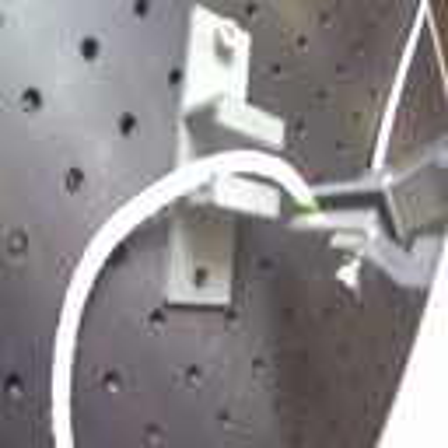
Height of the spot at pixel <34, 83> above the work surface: 0.000 m
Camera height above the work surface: 0.122 m
